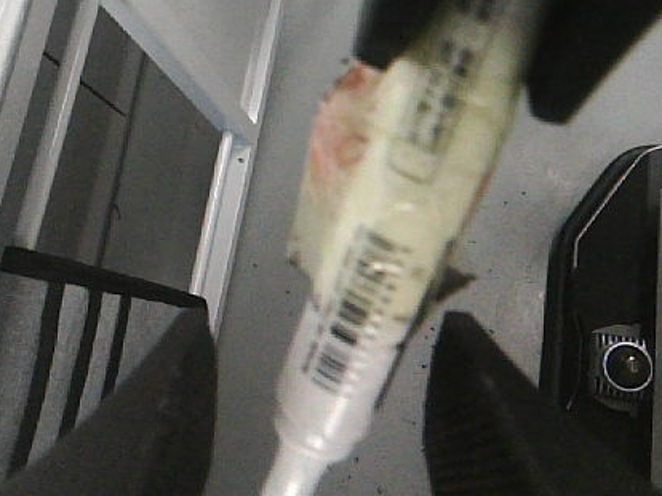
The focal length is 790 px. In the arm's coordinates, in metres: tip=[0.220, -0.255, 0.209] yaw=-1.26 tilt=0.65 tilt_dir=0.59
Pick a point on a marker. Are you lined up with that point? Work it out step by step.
Marker: pixel (373, 272)
Spot straight below the gripper: (321, 368)
Error right in the image: about 0.011 m
Error up in the image: about 0.011 m
Image right, in the arm's axes = (cos(yaw), sin(yaw)) = (cos(-1.26), sin(-1.26)) = (0.306, -0.952)
Image up, in the arm's axes = (-sin(yaw), cos(yaw)) = (0.952, 0.306)
Move = error right * image right + error up * image up = 0.011 * (0.306, -0.952) + 0.011 * (0.952, 0.306) = (0.014, -0.007) m
Target = tip + move = (0.220, -0.255) + (0.014, -0.007) = (0.234, -0.262) m
Length of the move = sqrt(0.014^2 + (-0.007)^2) = 0.016 m
Lined up (within 0.02 m)? 0.016 < 0.02, so yes
